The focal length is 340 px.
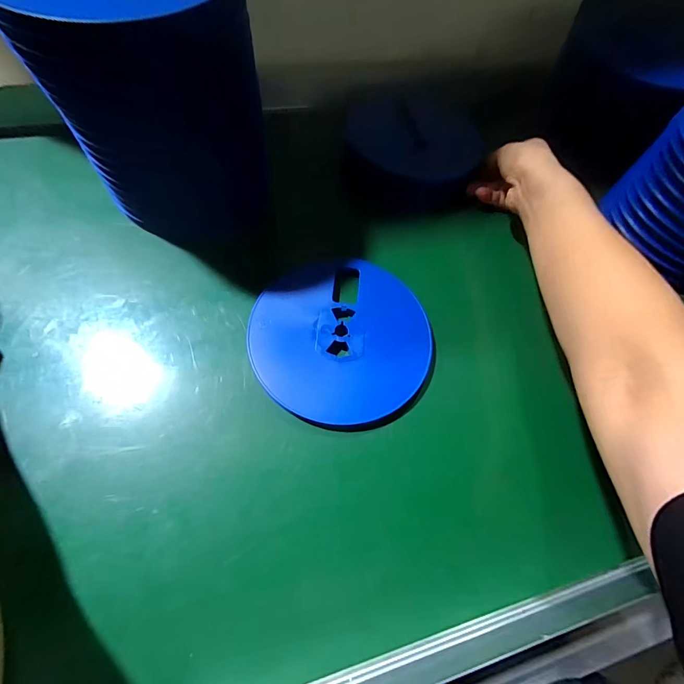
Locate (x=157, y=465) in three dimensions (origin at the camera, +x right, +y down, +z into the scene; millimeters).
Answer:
(-150, 101, 278)

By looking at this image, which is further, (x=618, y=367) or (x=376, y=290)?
(x=376, y=290)

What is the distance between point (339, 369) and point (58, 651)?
274 mm

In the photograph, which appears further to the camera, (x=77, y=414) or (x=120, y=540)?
(x=77, y=414)

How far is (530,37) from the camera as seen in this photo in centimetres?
53.3

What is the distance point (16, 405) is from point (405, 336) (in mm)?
341

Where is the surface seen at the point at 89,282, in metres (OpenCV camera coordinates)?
(-0.246, -0.058, 0.334)

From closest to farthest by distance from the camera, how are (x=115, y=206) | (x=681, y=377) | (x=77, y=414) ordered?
(x=681, y=377)
(x=77, y=414)
(x=115, y=206)

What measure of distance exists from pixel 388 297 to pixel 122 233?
0.291 m

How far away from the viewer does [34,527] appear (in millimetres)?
250

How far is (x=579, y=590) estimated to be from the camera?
0.248m

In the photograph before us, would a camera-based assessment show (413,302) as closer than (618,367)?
No

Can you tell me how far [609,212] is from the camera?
1.397 ft

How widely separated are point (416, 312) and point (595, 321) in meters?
0.145

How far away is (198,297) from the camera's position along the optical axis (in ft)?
1.116

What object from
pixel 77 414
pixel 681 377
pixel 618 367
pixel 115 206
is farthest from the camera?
pixel 115 206

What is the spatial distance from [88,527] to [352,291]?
0.290 metres

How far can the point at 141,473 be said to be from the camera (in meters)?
0.275

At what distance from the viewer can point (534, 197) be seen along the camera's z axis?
13.41 inches

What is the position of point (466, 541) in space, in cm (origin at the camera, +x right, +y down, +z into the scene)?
(13.6, 21.8, 37.3)

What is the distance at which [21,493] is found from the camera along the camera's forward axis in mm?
260

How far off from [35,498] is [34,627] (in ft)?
0.272

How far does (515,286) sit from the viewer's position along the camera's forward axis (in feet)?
1.346
